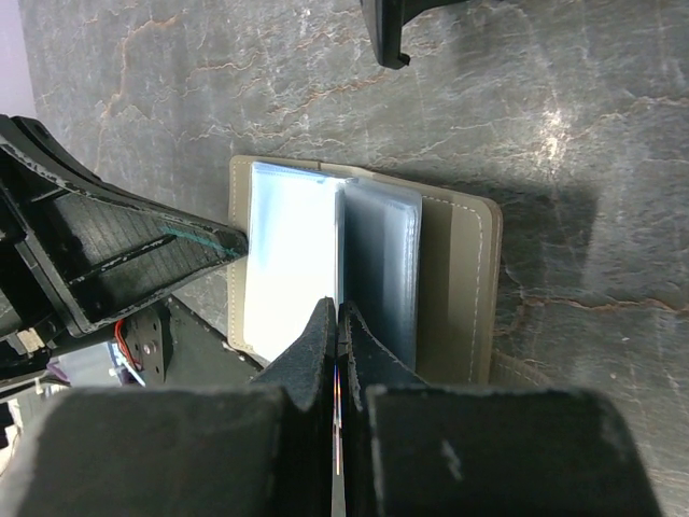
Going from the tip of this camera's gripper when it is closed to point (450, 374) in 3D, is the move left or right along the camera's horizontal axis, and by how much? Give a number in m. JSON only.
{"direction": "right", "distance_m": 0.037}

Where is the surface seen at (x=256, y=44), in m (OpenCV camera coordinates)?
(-0.040, -0.100, 0.194)

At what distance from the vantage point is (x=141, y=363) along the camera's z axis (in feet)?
1.193

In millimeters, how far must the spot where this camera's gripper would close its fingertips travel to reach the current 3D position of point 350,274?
14

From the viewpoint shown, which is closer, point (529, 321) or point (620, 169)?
point (620, 169)

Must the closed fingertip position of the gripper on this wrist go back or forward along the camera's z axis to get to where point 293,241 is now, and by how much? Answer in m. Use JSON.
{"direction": "forward", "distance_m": 0.034}

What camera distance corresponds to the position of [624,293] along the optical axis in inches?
4.40

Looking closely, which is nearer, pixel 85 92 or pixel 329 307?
pixel 329 307

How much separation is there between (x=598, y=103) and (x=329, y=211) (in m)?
0.093

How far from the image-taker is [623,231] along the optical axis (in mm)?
109

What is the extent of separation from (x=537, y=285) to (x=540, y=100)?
2.10 inches

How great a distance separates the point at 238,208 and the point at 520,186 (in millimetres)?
148

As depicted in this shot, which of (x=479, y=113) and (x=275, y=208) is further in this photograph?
(x=275, y=208)

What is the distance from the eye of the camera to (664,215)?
103mm

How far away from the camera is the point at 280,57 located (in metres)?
0.185

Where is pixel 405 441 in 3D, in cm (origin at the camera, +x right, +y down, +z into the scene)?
(0.5, 1.4, 3.2)

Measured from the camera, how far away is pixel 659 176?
4.01 inches

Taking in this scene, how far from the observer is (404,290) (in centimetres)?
13.2

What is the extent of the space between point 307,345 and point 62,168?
16.0 centimetres

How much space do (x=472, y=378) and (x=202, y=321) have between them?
0.209 m

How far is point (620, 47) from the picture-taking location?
102mm

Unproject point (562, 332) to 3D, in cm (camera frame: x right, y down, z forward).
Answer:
(6.6, 2.2, 12.5)

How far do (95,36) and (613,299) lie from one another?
15.08 inches

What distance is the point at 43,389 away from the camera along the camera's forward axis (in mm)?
637

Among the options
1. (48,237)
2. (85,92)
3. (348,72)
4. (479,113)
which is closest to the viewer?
(479,113)

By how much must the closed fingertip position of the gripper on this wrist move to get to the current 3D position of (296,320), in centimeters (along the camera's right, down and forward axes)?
(-1.8, 0.9, 3.7)

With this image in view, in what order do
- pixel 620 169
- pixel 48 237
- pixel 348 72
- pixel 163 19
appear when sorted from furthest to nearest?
1. pixel 163 19
2. pixel 48 237
3. pixel 348 72
4. pixel 620 169
